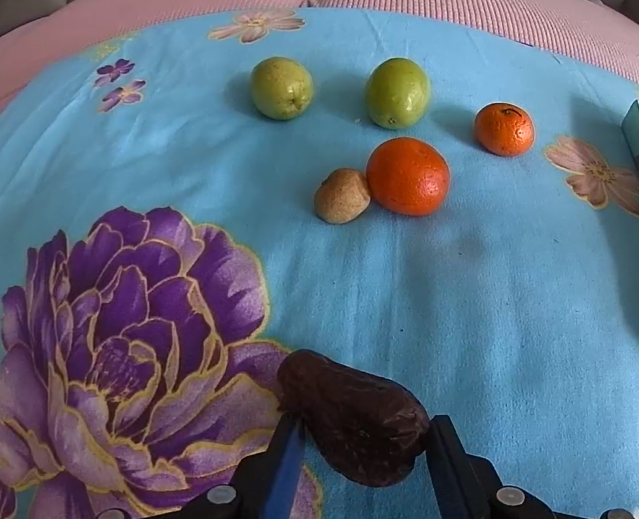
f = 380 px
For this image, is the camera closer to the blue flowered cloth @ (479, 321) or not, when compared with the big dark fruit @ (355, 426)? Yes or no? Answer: no
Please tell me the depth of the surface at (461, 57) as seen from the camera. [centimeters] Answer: 26.9cm, roughly.
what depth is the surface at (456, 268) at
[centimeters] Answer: Roughly 15.7cm.
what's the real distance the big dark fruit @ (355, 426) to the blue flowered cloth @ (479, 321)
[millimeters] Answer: Looks like 71mm.
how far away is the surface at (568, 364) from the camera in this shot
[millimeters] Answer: Roughly 128mm.
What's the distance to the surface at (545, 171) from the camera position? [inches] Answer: Looks like 7.8in.
